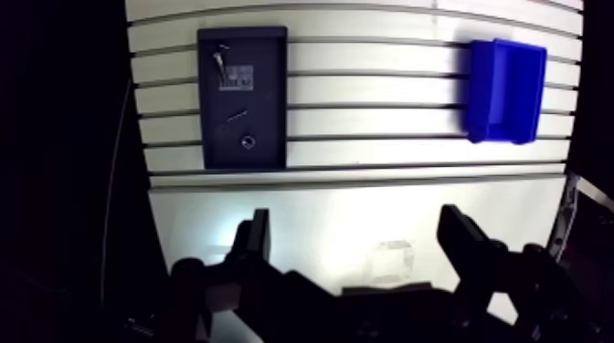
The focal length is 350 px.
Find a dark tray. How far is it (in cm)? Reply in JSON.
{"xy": [269, 101], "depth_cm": 50.6}
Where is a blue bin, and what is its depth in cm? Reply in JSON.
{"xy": [505, 77], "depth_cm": 49.3}
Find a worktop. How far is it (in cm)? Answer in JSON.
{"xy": [365, 196], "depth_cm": 56.2}
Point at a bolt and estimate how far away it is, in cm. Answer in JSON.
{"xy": [221, 67], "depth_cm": 47.7}
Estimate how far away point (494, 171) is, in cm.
55.9
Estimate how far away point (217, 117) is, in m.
0.514
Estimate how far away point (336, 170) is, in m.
0.557
